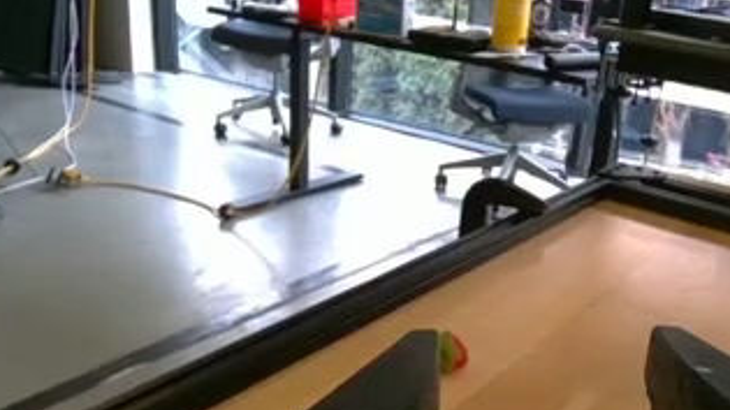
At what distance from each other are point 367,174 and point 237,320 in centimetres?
138.6

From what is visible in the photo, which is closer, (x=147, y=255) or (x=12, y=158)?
(x=147, y=255)

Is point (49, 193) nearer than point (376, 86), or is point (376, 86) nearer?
point (49, 193)

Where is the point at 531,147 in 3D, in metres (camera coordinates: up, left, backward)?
(0.264, -0.765, -3.364)

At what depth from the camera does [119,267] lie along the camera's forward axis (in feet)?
7.87

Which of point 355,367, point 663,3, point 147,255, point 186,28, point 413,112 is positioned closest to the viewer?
point 355,367

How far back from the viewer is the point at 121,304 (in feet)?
7.19

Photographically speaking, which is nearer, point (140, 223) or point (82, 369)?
point (82, 369)

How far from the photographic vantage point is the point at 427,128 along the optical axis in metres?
3.65

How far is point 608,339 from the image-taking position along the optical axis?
0.48 m

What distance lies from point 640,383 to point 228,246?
2241 mm

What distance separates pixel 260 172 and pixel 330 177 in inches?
12.12

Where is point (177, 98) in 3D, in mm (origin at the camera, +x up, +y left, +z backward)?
(574, 996, -4298)

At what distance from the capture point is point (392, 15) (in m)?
2.37

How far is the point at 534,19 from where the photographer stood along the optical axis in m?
2.32

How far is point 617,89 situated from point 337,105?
2.78m

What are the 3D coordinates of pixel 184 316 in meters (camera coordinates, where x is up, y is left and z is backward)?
(-0.306, 0.483, -2.130)

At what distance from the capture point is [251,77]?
4437 mm

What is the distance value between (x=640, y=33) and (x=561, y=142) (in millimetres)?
2249

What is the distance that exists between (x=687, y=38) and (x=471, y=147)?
2.54 m

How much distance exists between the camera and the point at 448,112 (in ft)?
11.70

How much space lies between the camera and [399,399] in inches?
3.15

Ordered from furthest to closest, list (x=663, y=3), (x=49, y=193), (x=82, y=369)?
(x=49, y=193) → (x=82, y=369) → (x=663, y=3)
